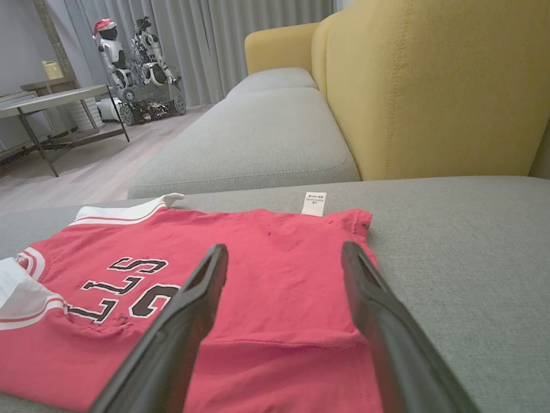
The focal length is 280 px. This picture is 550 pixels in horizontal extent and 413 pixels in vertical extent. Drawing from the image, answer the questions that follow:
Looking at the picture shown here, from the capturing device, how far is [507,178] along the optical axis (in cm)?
43.3

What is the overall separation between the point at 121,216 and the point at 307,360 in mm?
339

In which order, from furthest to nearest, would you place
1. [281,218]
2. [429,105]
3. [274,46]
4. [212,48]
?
1. [212,48]
2. [274,46]
3. [429,105]
4. [281,218]

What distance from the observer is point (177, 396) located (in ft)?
0.206

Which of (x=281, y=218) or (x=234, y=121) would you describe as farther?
(x=234, y=121)

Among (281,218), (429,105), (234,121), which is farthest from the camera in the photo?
(234,121)

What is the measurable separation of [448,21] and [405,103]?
0.407ft

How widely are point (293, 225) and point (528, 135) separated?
1.601 feet

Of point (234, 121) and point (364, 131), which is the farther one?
point (234, 121)

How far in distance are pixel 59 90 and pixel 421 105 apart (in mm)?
3213

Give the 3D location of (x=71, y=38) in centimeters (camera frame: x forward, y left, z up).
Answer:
(327.6, 229.3, 189.5)

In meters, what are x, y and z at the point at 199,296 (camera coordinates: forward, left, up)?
(0.082, 0.022, -0.027)

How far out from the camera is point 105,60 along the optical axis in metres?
3.203

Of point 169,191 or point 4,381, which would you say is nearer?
point 4,381

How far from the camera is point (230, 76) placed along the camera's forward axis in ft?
11.675

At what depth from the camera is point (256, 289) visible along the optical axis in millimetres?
249

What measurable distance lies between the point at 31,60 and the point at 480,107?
3.751m

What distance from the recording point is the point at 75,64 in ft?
10.844

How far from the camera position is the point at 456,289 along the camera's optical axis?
23.1 centimetres

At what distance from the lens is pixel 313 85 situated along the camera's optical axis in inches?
64.84

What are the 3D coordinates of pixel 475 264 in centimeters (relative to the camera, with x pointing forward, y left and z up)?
(25.2, -18.6, -5.4)

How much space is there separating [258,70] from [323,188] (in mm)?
2636

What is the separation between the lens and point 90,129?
302.0cm
